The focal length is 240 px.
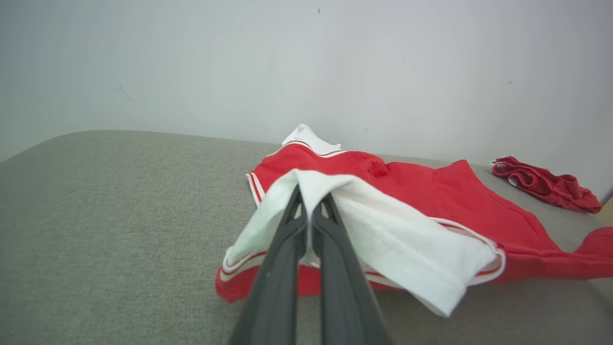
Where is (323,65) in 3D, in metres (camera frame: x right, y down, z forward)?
(0.043, -0.227, 0.525)

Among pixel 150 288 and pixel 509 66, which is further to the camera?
pixel 509 66

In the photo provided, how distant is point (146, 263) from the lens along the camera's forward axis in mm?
183

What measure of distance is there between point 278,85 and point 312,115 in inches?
4.20

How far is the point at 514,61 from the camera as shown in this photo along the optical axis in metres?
0.59

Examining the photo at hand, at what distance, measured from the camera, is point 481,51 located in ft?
1.85

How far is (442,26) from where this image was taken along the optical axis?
1.717 ft

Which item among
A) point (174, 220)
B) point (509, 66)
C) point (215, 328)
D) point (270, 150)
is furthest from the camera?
point (509, 66)

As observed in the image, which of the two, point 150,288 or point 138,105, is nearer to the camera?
point 150,288

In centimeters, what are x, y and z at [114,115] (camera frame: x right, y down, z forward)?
(-42.3, -11.4, 50.5)

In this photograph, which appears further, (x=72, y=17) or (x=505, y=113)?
(x=505, y=113)

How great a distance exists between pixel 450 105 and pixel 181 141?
65.2 centimetres

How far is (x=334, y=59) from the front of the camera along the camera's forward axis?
52.3 centimetres

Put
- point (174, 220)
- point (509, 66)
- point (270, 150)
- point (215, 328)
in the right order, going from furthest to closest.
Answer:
point (509, 66)
point (270, 150)
point (174, 220)
point (215, 328)

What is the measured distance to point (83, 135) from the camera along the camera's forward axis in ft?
1.18

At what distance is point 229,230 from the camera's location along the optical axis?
225 mm

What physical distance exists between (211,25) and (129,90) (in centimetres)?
22.6

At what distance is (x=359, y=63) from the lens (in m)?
0.54

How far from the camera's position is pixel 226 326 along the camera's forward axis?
6.17 inches

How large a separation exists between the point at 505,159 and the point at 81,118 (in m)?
0.93

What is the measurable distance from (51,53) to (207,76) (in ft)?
0.99

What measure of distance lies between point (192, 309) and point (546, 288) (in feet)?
1.13

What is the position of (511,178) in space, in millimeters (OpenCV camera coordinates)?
(420, 25, 460)
